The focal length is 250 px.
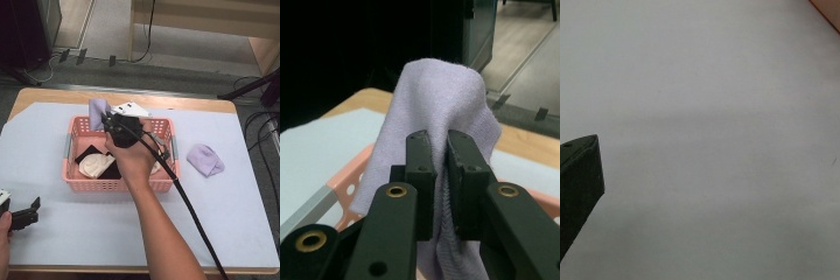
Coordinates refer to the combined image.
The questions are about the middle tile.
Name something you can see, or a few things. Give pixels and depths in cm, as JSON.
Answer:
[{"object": "lilac sock", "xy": [439, 105], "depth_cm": 11.2}]

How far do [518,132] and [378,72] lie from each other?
4.063 feet

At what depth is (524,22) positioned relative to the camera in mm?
2699

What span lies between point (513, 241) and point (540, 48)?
8.141 feet

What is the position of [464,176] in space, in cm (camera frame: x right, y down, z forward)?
(1.3, 1.1, 7.6)

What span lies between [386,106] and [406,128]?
1.140 ft

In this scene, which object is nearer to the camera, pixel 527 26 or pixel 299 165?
pixel 299 165

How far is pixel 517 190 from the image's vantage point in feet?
0.229

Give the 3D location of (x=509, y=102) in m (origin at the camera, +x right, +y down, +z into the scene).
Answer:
(0.564, -0.240, 1.607)

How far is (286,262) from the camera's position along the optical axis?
5.1cm

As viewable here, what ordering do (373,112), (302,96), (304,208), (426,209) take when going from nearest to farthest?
(426,209)
(304,208)
(373,112)
(302,96)

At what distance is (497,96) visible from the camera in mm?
1674

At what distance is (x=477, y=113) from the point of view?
123 millimetres

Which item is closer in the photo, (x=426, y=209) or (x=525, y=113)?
(x=426, y=209)

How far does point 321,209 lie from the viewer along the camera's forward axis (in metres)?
0.189

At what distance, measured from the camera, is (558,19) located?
8.778 ft

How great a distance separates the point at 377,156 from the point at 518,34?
2.745 m

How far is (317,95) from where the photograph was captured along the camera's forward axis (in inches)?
49.02
